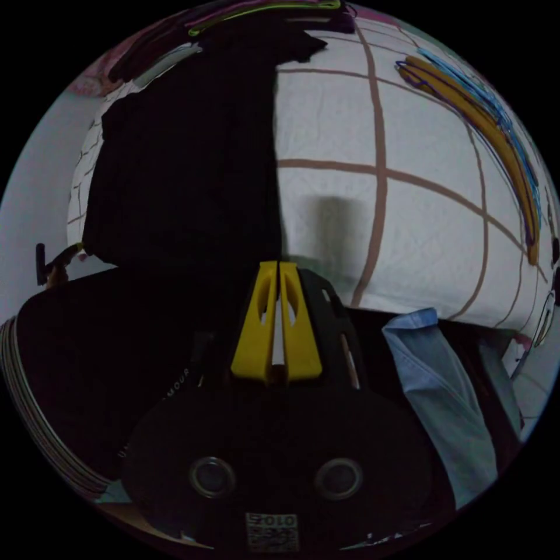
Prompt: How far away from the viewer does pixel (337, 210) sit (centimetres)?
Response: 21.0 centimetres

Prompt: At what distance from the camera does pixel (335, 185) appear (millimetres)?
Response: 197 millimetres

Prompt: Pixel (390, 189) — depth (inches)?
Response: 6.8 inches

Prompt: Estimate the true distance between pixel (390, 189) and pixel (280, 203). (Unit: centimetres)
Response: 16.4 centimetres

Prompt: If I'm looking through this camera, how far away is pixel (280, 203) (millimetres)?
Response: 236 millimetres

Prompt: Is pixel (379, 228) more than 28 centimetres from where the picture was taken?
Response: no

